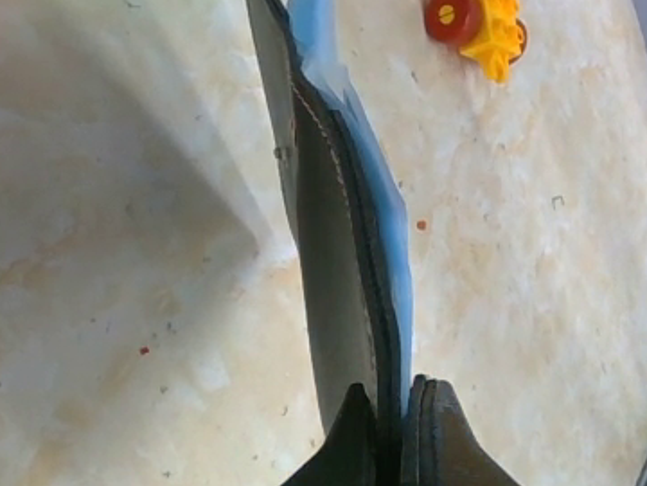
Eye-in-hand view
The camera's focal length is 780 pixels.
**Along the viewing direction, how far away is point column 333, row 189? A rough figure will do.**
14 cm

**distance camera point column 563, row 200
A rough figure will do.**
49 cm

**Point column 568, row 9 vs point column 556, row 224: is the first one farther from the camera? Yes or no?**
Yes

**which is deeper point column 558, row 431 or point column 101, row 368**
Point column 558, row 431

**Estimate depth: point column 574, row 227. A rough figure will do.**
49 cm

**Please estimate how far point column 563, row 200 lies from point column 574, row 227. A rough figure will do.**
2 cm

